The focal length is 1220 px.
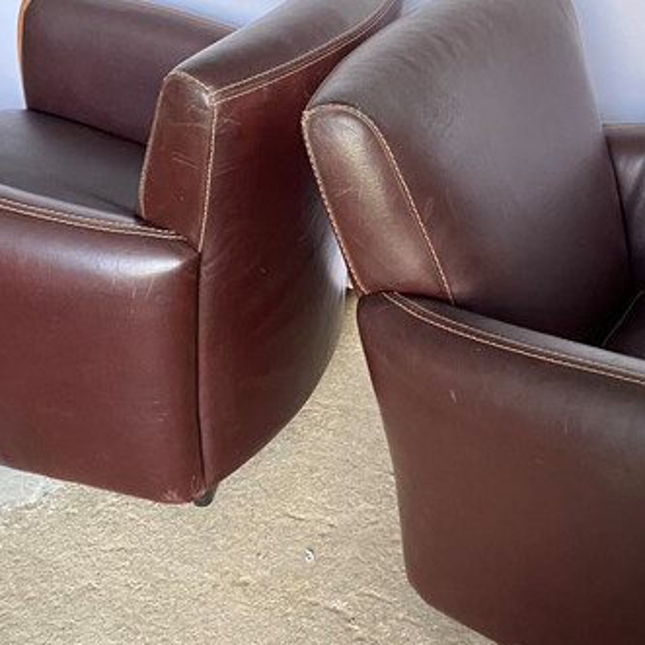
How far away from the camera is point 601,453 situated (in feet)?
4.01

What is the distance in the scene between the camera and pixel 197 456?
5.73 ft

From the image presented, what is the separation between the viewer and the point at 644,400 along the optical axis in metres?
1.19

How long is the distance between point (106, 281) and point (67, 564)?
1.67ft

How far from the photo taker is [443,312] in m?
1.34

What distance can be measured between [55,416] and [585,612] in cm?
77

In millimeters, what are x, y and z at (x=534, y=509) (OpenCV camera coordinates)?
(234, 205, 1334)

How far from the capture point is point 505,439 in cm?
130

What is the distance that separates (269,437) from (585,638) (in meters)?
0.64

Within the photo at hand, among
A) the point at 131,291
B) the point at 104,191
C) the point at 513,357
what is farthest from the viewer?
the point at 104,191

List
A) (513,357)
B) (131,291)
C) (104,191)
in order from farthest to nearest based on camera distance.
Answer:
1. (104,191)
2. (131,291)
3. (513,357)

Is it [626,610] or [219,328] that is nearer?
[626,610]

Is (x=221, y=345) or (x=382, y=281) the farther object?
(x=221, y=345)

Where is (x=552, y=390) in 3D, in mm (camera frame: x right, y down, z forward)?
(236, 70, 1237)

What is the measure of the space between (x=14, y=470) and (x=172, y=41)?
748 mm

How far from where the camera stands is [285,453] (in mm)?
2033

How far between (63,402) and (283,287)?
1.10 feet

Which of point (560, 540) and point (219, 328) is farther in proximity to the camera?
point (219, 328)

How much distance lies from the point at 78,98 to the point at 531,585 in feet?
4.00

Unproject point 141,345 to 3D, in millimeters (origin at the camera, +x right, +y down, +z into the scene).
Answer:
(-232, 29, 1597)

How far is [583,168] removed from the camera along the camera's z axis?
1610mm

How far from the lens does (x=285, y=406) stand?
188 cm

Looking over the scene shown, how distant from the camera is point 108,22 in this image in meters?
2.11
